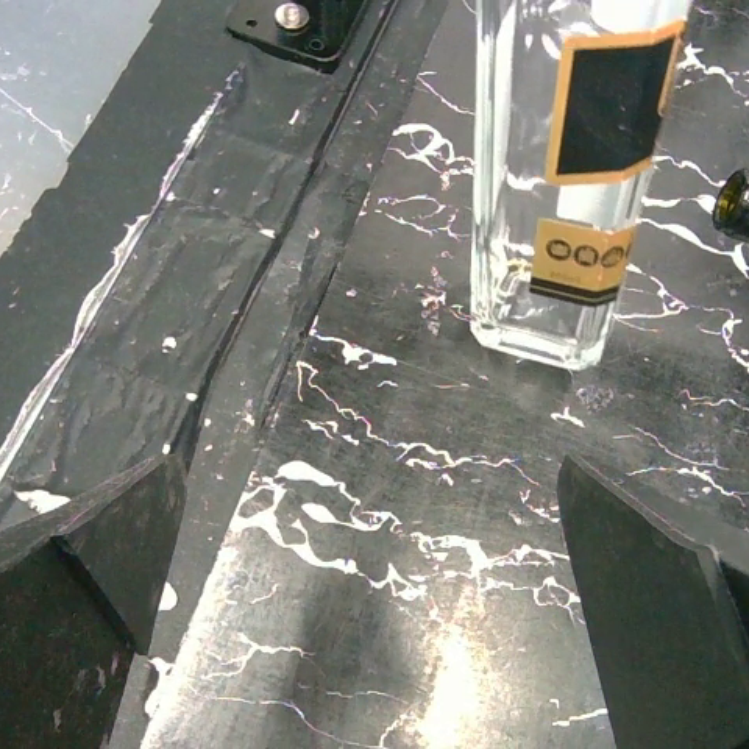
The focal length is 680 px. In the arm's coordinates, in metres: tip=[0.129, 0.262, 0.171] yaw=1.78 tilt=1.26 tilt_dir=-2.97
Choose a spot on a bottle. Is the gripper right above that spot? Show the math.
Bottle: at (578, 55)
Where the gripper would land: (334, 560)
Offset right in the image ≈ 0.064 m
Offset up in the image ≈ 0.128 m
Image right, in the arm's axes = (cos(yaw), sin(yaw)) = (cos(1.78), sin(1.78)) = (-0.208, 0.978)
Image up, in the arm's axes = (-sin(yaw), cos(yaw)) = (-0.978, -0.208)
Move = offset right × image right + offset up × image up = 0.064 × (-0.208, 0.978) + 0.128 × (-0.978, -0.208) = (-0.138, 0.036) m
Target = tip + move = (0.129, 0.262) + (-0.138, 0.036) = (-0.009, 0.298) m
Length of the move = √((-0.138)² + 0.036²) = 0.143 m
Lined up (within 0.02 m)? 0.143 ≥ 0.02, so no
